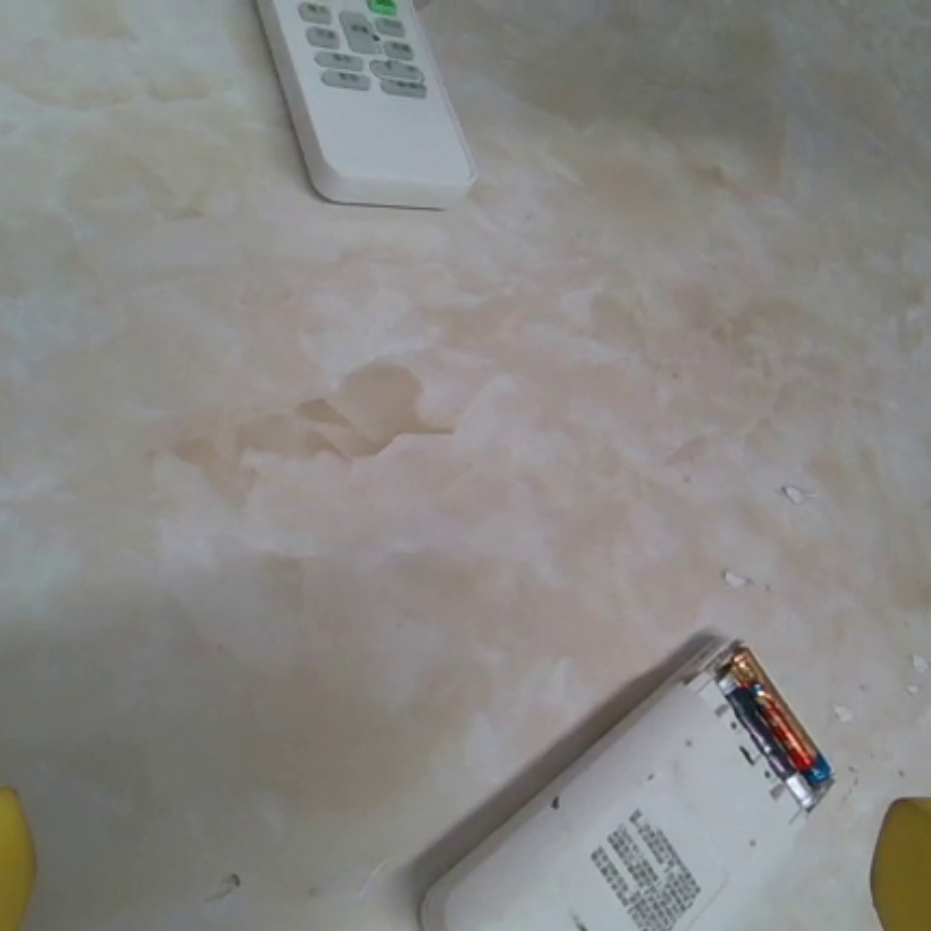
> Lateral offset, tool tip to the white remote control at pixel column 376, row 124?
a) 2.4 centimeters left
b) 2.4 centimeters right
a) 2.4 centimeters left
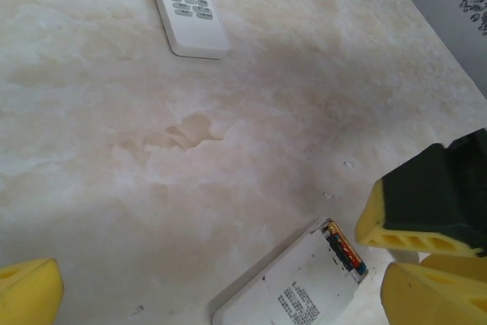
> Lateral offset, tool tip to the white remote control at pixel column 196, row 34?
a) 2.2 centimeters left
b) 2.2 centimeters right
a) 2.2 centimeters left
